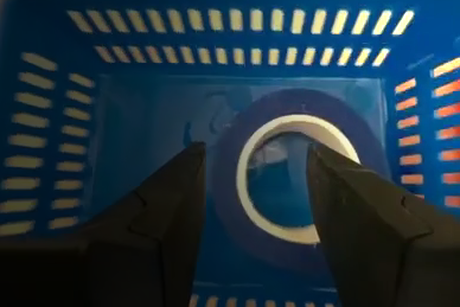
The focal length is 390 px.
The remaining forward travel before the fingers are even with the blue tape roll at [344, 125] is 44mm.
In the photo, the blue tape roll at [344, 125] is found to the right of the gripper.
